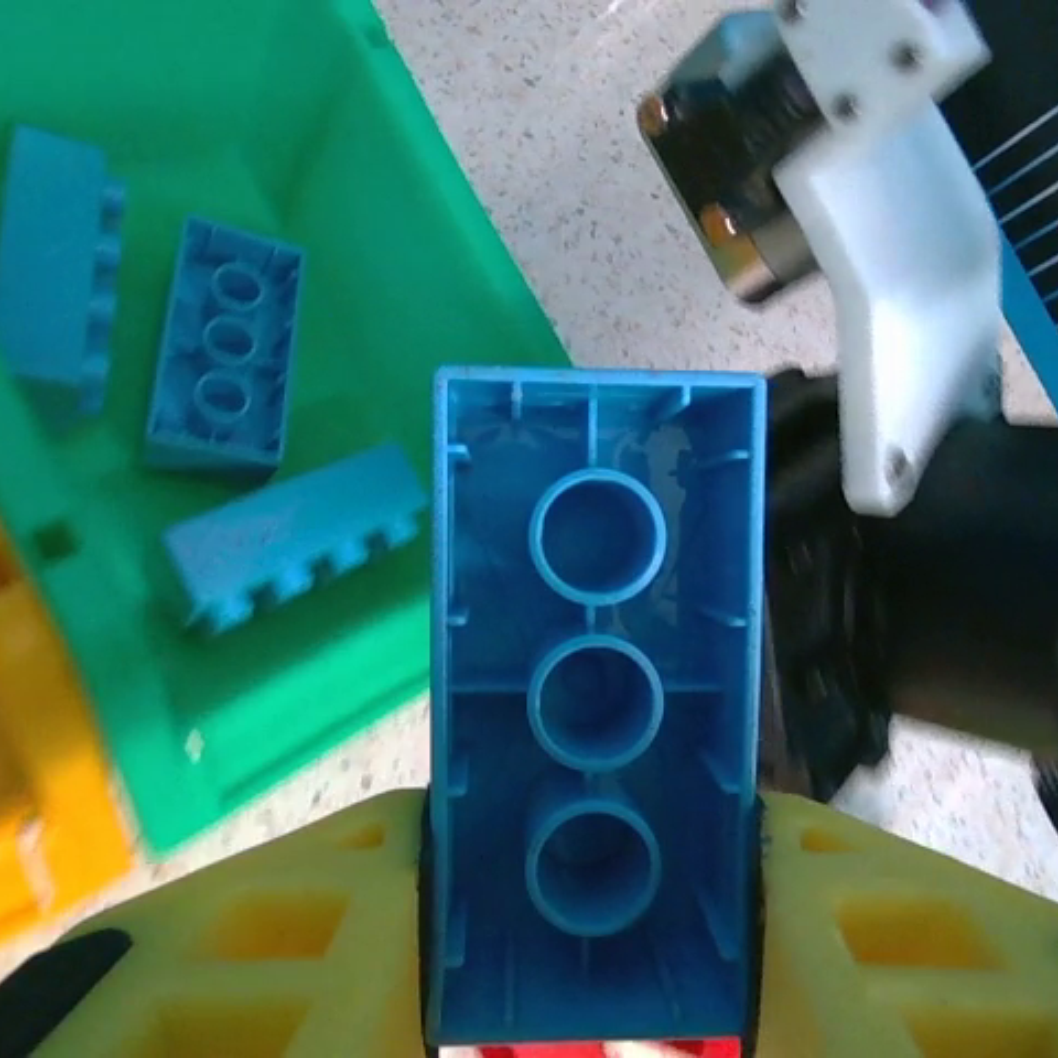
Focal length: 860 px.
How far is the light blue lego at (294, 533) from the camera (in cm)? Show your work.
True size ~ 2.8 cm
Endpoints: (273, 483), (317, 584)
Size in pixels = sqrt((317 - 273)**2 + (584 - 483)**2) = 110 px
Depth = focal length * true size / size in pixels = 860 * 2.8 / 110 = 21.9 cm
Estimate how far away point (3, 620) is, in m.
0.14
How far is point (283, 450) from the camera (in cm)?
21.9
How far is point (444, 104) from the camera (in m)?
0.31
